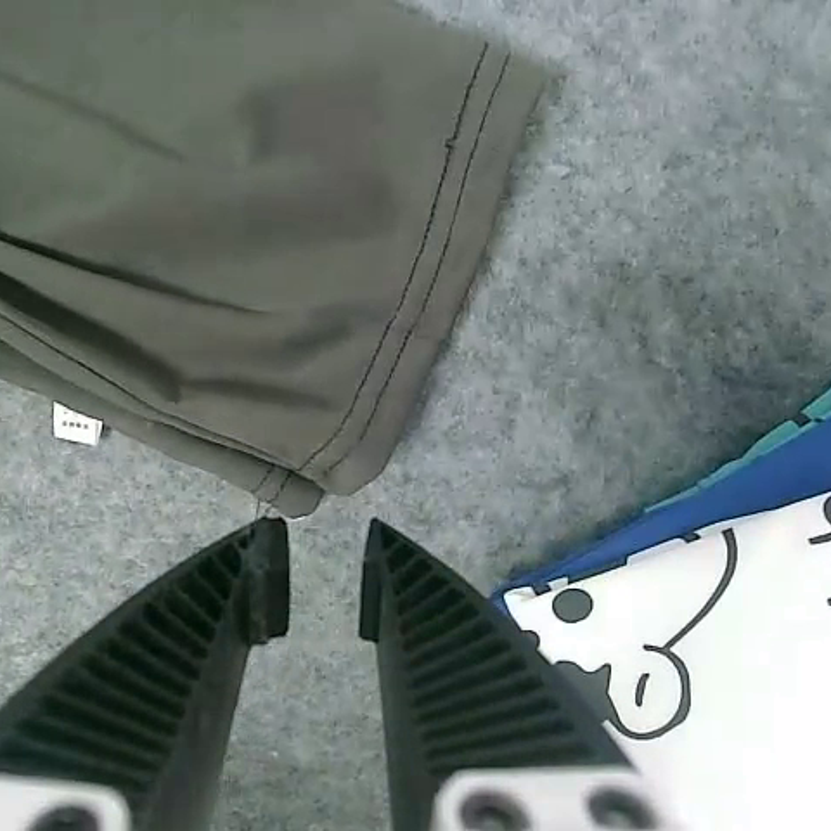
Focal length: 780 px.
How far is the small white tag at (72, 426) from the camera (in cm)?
25.0
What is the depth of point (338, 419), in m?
0.254
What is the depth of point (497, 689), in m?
0.093
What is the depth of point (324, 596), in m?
0.268
